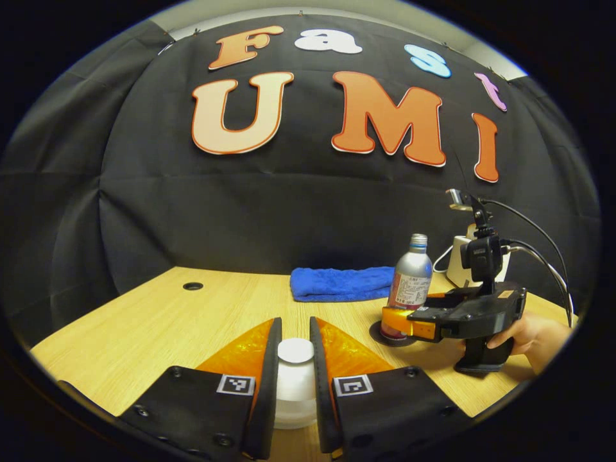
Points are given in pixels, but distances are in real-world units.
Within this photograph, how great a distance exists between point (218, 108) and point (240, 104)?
0.243 ft

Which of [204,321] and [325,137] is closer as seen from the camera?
[204,321]

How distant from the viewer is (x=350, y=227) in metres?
0.574

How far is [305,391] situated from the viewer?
70 millimetres

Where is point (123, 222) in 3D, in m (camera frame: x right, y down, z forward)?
(-0.593, -0.035, 0.465)

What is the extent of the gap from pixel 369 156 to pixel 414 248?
1.144 ft

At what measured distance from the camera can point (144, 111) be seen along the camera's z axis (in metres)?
0.412

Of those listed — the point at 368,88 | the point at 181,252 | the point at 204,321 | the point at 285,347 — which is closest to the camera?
the point at 285,347

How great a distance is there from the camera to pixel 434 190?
50.5 cm

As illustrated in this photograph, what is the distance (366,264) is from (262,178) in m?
0.417

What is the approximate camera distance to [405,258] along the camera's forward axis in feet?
0.924

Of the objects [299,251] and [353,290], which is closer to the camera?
[353,290]

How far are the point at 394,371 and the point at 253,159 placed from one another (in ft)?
1.890

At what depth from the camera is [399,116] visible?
0.461m

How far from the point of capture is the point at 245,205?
55.6 centimetres

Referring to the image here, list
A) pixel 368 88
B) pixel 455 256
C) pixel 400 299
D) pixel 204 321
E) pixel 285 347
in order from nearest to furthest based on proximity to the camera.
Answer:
pixel 285 347, pixel 400 299, pixel 204 321, pixel 368 88, pixel 455 256

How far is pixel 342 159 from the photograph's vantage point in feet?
1.712

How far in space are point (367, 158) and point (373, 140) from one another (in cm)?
6.1

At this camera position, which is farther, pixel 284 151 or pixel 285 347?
pixel 284 151

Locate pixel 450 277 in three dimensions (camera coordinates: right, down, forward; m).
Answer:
(0.464, 0.165, 0.533)

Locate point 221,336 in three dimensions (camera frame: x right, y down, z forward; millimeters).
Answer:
(-145, 205, 285)

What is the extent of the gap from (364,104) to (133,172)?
2.415 ft

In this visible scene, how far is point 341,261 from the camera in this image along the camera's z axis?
607 millimetres
